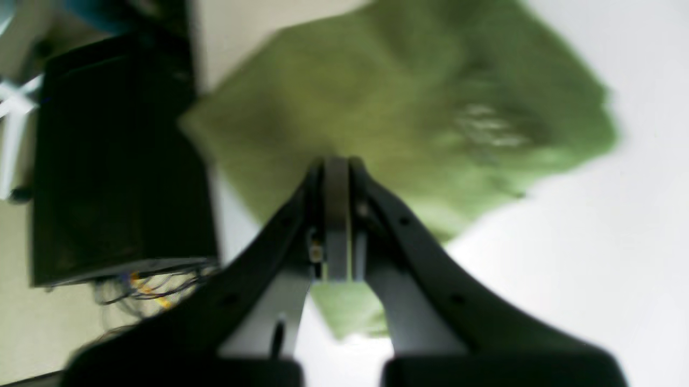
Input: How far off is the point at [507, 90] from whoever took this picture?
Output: 191 millimeters
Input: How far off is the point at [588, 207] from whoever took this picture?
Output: 197 millimeters
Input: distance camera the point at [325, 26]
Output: 217 millimeters
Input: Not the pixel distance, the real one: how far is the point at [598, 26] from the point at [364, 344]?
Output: 289 millimeters
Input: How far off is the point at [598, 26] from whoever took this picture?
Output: 219 millimeters
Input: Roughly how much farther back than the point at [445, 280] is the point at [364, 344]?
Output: 131 millimeters
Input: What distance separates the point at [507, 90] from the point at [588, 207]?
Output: 96 millimeters
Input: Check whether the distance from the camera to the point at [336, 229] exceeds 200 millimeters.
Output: no
